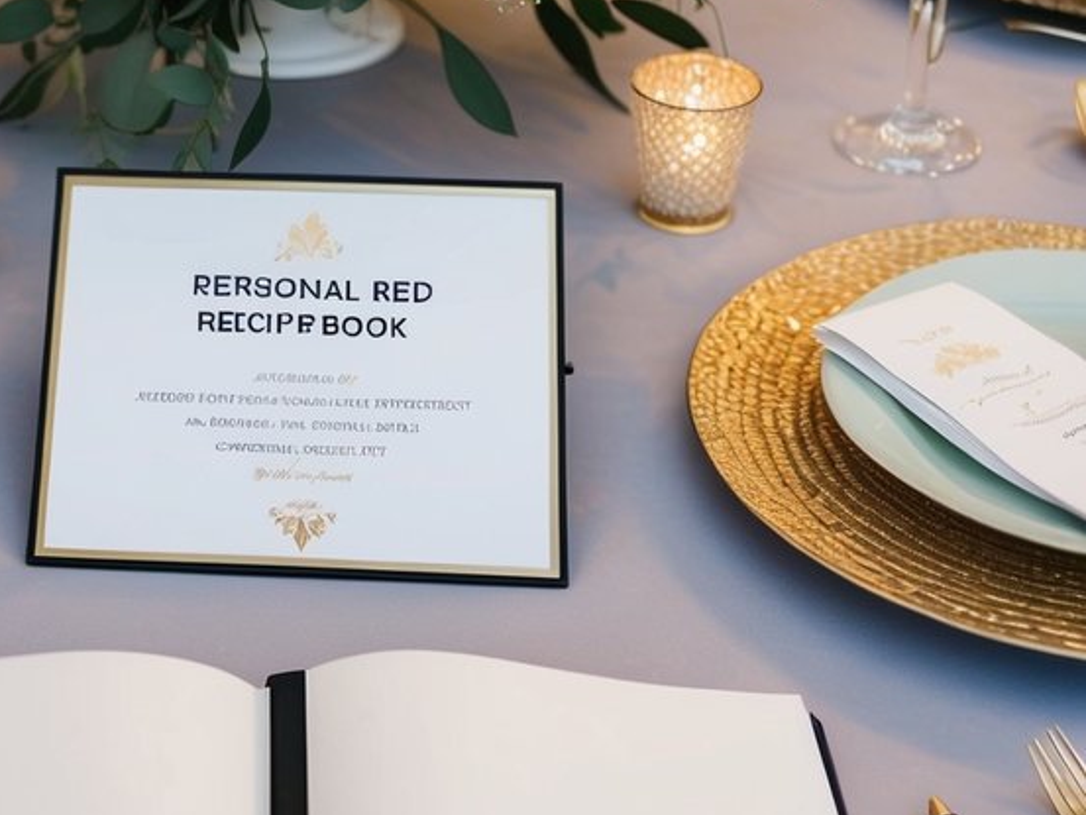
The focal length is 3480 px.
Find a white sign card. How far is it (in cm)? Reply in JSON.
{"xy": [307, 374], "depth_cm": 131.0}
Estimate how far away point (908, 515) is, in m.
1.28
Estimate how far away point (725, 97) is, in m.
1.48
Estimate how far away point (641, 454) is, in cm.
134.2
